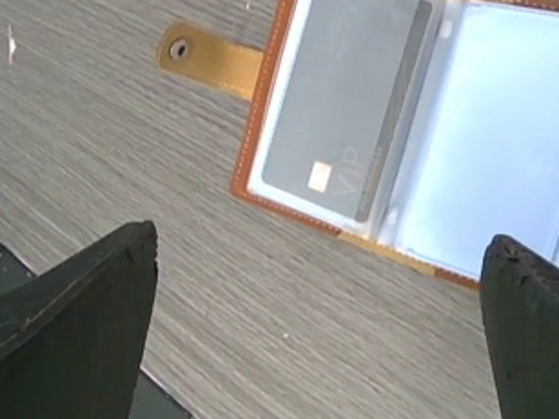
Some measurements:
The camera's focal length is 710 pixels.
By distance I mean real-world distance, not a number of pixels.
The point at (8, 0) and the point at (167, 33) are 7.0 in apart.
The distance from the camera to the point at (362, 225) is 10.4 in.
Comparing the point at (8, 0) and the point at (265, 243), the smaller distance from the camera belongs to the point at (265, 243).
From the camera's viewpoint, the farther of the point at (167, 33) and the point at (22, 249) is the point at (22, 249).
